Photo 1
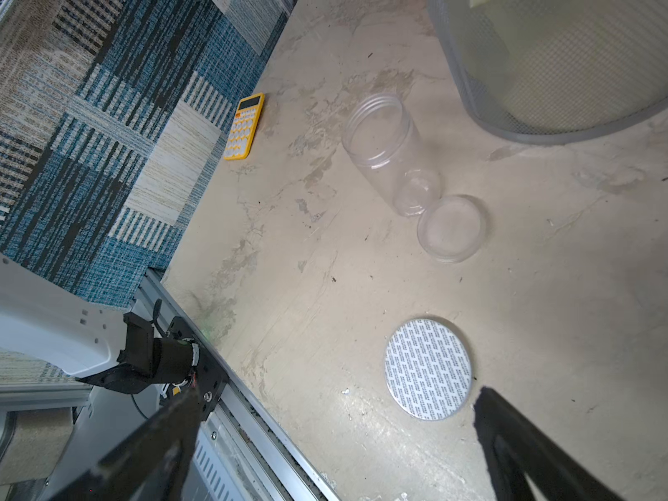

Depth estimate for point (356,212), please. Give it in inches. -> 15.1
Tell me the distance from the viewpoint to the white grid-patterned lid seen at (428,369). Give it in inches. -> 10.7
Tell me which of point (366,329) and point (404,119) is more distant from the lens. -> point (366,329)
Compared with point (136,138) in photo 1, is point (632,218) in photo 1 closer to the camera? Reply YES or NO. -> YES
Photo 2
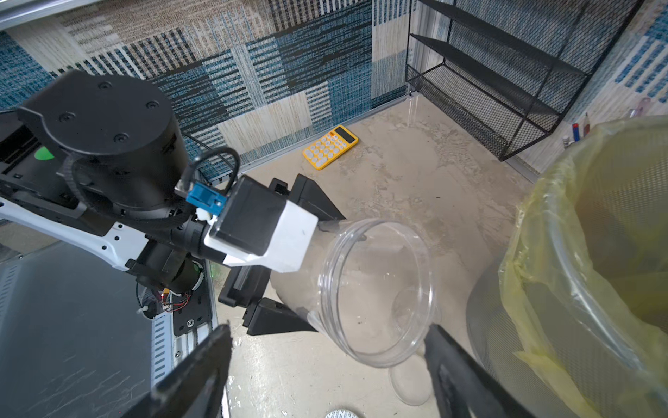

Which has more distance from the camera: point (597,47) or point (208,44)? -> point (208,44)
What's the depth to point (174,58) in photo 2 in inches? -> 19.3
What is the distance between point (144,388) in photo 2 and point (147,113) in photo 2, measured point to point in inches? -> 19.6
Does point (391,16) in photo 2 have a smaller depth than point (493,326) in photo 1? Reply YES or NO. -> NO
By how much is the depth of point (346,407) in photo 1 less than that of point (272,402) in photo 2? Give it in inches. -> 2.7
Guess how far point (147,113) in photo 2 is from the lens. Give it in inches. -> 5.2
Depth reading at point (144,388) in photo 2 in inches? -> 16.1
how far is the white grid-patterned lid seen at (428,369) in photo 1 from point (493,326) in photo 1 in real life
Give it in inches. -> 2.8
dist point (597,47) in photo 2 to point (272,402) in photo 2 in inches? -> 29.0
